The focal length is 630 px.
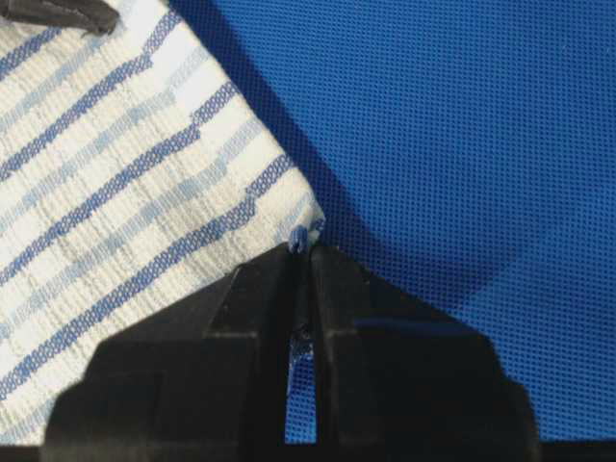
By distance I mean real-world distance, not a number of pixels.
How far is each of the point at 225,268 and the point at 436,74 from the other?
0.081m

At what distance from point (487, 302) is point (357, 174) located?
0.161 ft

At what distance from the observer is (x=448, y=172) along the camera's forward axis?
17.1 cm

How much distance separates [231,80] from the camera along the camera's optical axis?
0.178 meters

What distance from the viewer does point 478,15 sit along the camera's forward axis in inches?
6.93

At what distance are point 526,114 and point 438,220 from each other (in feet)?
0.124

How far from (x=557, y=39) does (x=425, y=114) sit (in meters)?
0.041

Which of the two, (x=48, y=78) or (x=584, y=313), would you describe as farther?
(x=48, y=78)

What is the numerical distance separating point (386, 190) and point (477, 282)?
0.035 m

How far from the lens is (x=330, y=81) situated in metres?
0.180

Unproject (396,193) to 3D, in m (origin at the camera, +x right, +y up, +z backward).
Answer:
(0.025, 0.013, -0.172)

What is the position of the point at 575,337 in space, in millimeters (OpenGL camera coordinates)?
(69, -25, -159)

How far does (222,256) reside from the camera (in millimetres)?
183

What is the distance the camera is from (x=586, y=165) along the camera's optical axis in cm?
16.6

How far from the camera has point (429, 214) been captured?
6.68 inches

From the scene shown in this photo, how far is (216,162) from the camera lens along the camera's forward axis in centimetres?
18.1

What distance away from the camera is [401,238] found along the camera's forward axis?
0.170 meters

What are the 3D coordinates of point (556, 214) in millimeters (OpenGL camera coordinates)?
(67, 7, -165)

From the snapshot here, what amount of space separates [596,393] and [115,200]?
0.454 feet
